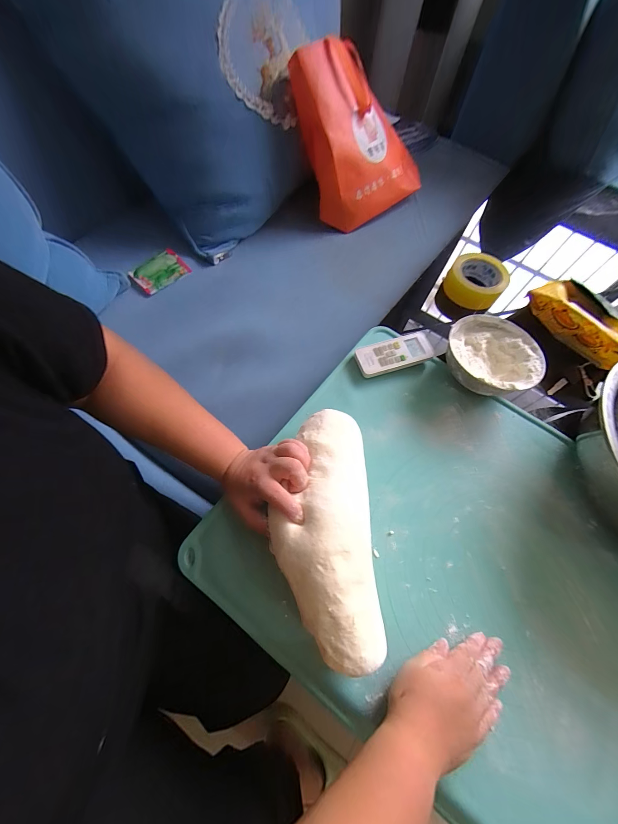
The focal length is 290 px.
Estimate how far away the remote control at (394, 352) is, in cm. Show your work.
Edges: (357, 365), (431, 345)
Physical size across the view ≈ 13.0 cm
Size in the image = √((431 - 357)² + (365 - 345)²) = 77 px
Distance = focal length · physical size / size in the image = 290 · 13.0 / 77 = 49.0 cm
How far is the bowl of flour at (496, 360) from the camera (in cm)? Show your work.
Edges: (446, 357), (545, 357)
Physical size across the view ≈ 16.3 cm
Size in the image = 545 - 446 = 99 px
Distance = focal length · physical size / size in the image = 290 · 16.3 / 99 = 47.7 cm
